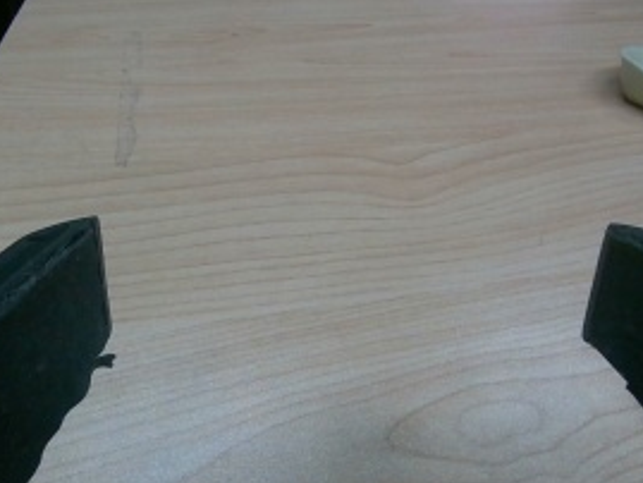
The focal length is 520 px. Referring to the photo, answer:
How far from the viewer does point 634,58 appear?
29.9cm

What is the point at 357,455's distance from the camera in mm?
133

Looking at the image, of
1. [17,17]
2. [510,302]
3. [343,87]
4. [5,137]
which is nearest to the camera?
[510,302]

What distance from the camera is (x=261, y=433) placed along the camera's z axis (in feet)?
0.445

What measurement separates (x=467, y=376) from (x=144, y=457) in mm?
90

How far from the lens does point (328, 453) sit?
13.3cm

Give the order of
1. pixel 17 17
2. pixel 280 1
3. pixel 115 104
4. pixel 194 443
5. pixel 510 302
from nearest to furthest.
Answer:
1. pixel 194 443
2. pixel 510 302
3. pixel 115 104
4. pixel 17 17
5. pixel 280 1

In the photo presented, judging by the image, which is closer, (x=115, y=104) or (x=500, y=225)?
(x=500, y=225)

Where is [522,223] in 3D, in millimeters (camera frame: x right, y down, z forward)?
(77, -7, 204)

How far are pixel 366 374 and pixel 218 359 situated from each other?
0.043m

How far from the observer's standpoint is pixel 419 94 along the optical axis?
0.279 m

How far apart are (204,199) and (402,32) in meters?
0.212

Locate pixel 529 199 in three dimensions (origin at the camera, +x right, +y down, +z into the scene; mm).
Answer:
(85, -17, 215)

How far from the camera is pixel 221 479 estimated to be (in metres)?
0.126

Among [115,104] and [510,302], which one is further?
[115,104]

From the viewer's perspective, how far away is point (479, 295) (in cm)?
17.5

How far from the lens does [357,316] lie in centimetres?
16.5

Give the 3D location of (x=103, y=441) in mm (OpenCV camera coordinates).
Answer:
(-56, 51, 131)

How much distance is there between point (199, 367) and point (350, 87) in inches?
7.27

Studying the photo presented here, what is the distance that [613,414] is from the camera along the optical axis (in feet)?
0.478

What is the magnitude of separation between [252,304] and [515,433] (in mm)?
84

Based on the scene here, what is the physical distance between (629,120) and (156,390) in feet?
0.851

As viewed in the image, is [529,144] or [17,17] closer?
[529,144]
